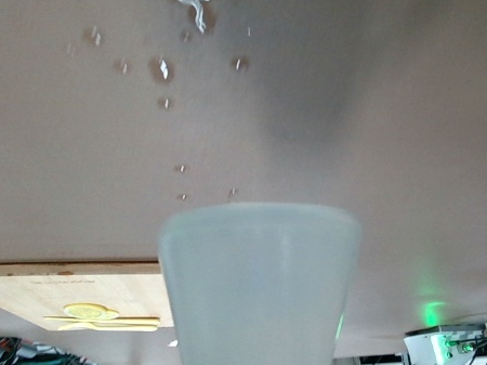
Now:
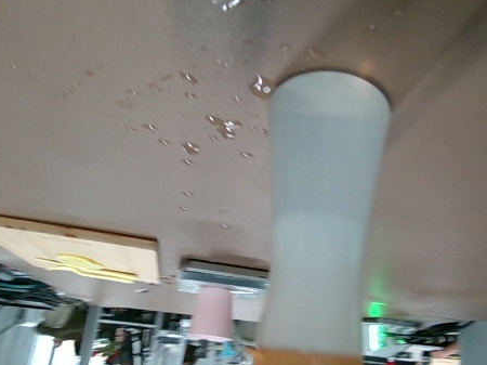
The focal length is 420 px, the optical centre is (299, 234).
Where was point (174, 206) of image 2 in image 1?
[171, 197]
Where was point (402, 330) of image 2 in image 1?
[466, 336]
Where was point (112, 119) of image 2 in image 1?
[37, 35]
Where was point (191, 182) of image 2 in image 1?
[178, 145]
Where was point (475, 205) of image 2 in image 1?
out of view
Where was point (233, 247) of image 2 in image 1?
hidden
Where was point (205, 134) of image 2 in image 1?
[171, 33]
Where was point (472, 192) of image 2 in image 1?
out of view
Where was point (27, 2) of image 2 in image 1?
out of view
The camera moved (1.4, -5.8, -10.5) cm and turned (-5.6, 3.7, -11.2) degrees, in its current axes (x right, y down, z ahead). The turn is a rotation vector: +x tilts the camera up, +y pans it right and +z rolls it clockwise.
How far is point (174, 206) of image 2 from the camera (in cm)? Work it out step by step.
In image 1: (171, 197)
Lens distortion: small
Without the rotation = (171, 197) rotated by (5.6, -3.7, 11.2) degrees = (153, 126)
Parallax in y = 126 - 206 = -80 px
Pixels from centre = 126 - 234 = -108 px
Depth = (focal length · move down - pixels from centre · move ahead) / parallax = (420 · (-5.8) - (-108) · (-10.5)) / (-80) = (-2436 - 1134) / (-80) = -3570 / (-80) = 44.6 cm
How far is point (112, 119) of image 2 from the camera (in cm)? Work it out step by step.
In image 1: (37, 35)
Lens distortion: small
Without the rotation = (37, 35) rotated by (5.6, -3.7, 11.2) degrees = (33, -84)
Parallax in y = -84 - 119 = -203 px
Pixels from centre = -84 - 234 = -318 px
Depth = (focal length · move down - pixels from centre · move ahead) / parallax = (420 · (-5.8) - (-318) · (-10.5)) / (-203) = (-2436 - 3339) / (-203) = -5775 / (-203) = 28.4 cm
